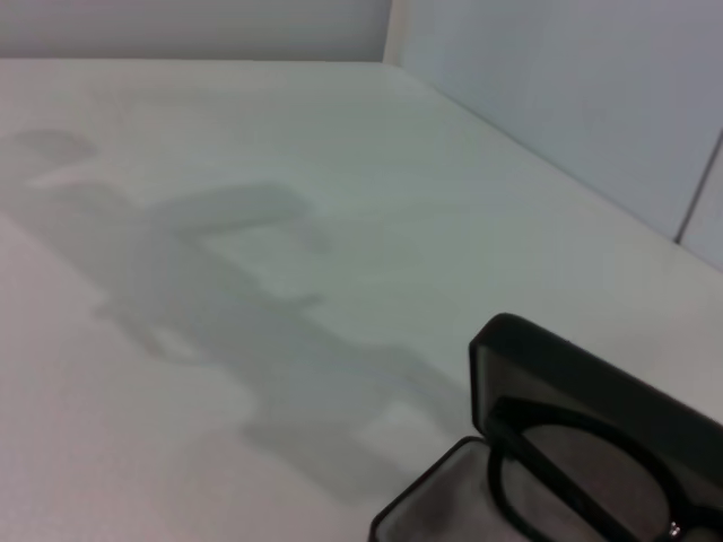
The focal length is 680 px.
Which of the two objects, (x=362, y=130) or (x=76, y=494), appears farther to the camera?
(x=362, y=130)

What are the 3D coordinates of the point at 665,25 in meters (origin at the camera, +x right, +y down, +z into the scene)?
(0.179, -0.150, 0.418)

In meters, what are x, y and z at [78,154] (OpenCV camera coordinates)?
(-0.163, -0.067, 0.387)

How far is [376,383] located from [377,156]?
0.726 ft

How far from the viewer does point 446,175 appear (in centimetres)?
45.1

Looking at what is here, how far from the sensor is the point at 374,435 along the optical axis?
0.250 m

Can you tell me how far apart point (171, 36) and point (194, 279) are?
1.129ft

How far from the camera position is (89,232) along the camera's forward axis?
0.326 m

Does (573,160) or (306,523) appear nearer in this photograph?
(306,523)

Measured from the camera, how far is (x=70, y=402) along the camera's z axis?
0.239 m

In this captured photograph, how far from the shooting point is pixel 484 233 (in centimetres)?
39.3

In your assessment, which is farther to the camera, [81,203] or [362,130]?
[362,130]

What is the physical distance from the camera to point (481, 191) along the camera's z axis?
1.444 feet

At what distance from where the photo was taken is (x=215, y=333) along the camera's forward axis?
28.1 cm

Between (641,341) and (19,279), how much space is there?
0.281 metres

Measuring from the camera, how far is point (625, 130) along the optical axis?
1.487 feet
